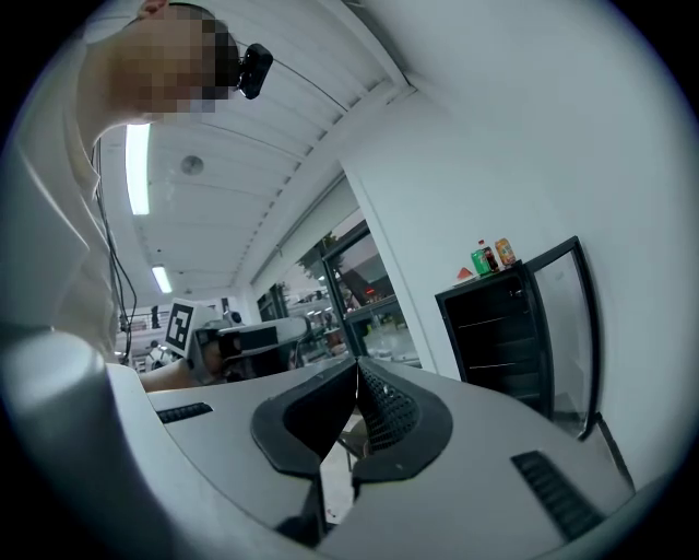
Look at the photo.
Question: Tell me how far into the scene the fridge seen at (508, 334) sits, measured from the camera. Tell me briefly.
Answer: The fridge seen at (508, 334) lies at roughly 507 mm from the camera.

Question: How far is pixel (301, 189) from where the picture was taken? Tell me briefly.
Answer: Seen from the camera, pixel (301, 189) lies at a depth of 1791 mm.

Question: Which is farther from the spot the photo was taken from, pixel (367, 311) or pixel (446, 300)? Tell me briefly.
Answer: Between pixel (367, 311) and pixel (446, 300), the greater distance from the camera belongs to pixel (367, 311).

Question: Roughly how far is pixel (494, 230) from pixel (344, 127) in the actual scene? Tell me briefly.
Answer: The straight-line distance between pixel (494, 230) and pixel (344, 127) is 1690 mm.

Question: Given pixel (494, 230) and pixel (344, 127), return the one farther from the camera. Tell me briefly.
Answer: Between pixel (494, 230) and pixel (344, 127), the greater distance from the camera belongs to pixel (344, 127).

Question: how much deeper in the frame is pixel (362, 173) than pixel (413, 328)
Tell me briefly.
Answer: Depth-wise, pixel (362, 173) exceeds pixel (413, 328) by 178 mm.

